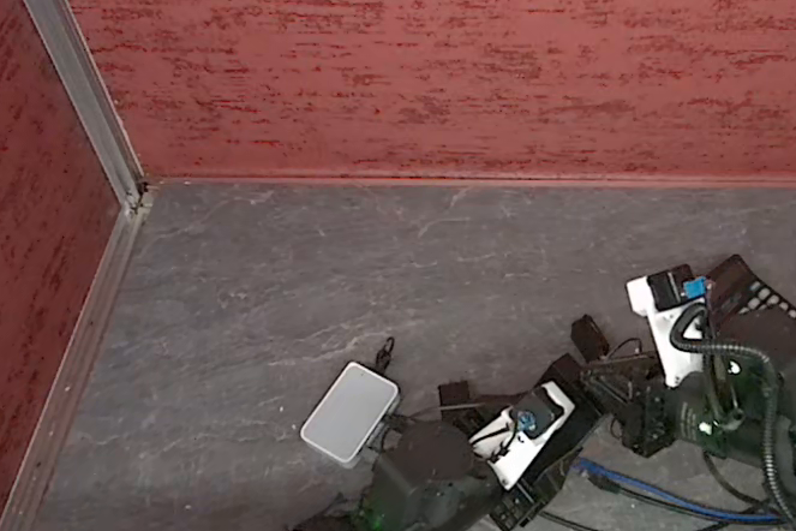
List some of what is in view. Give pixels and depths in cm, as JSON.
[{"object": "blue ethernet cable", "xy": [638, 485], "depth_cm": 94.7}, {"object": "black power adapter with cord", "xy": [407, 423], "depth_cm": 98.5}]
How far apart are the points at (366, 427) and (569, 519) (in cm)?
24.3
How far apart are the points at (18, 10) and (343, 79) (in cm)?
37.7
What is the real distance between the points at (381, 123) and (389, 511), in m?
0.671
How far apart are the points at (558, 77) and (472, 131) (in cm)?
14.7
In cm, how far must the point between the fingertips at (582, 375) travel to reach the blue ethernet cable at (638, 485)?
22.7
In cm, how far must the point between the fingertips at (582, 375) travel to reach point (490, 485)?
13.2
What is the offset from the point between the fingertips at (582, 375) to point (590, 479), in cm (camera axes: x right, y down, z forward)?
2.2, 13.4, 16.1
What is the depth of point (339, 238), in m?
1.181
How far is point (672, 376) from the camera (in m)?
0.691
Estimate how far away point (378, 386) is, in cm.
99.3
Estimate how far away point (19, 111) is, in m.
1.004
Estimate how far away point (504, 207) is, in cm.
122.0
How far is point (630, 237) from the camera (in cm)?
118.2
